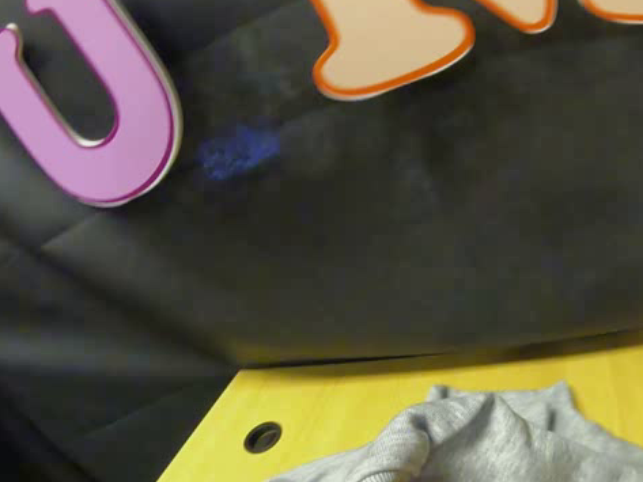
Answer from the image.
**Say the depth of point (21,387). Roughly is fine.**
It's 22 inches away.

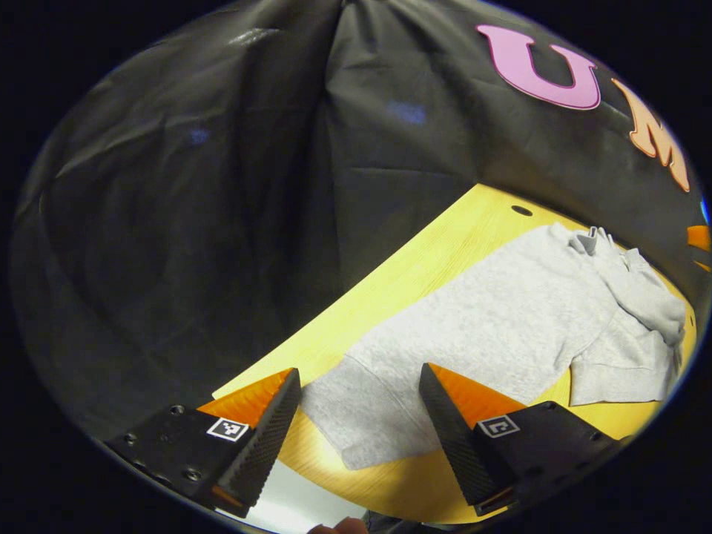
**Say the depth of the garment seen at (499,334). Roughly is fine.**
It's 7 inches away.

